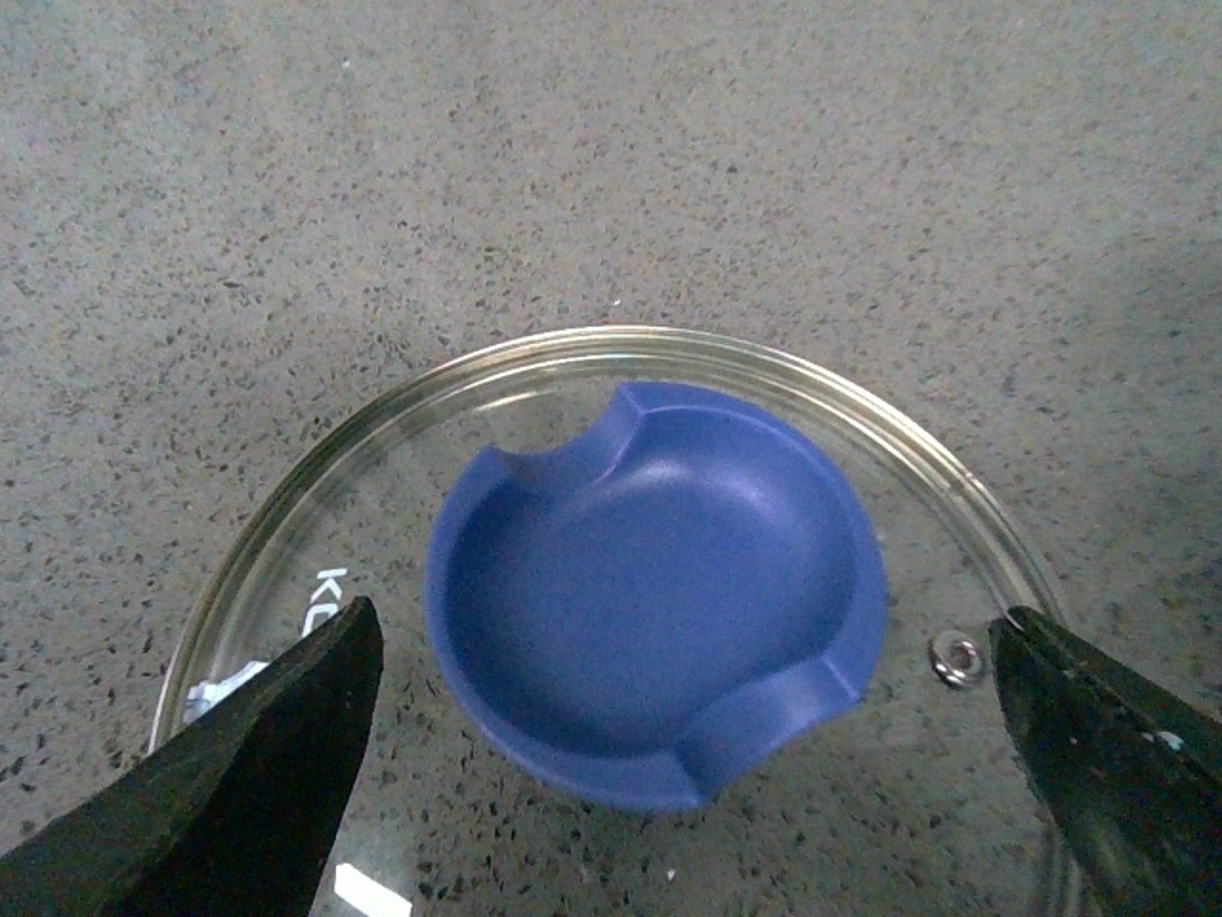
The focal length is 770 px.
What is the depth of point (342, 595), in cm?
14.8
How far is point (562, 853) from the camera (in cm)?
12.4
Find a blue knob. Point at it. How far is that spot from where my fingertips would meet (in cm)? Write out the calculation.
Where the fingertips would meet: pixel (676, 631), depth ≈ 10.2 cm
Blue knob: pixel (657, 612), depth ≈ 10.1 cm
Forward = object depth - fingertip depth = 10.1 - 10.2 = -0.1 cm
Right of the fingertips ≈ -0.2 cm
Down from the fingertips ≈ -0.3 cm
Total distance = √(forward² + right² + down²) = √((-0.1)² + (-0.2)² + (-0.3)²) = 0.4 cm
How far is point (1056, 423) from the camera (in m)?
0.18
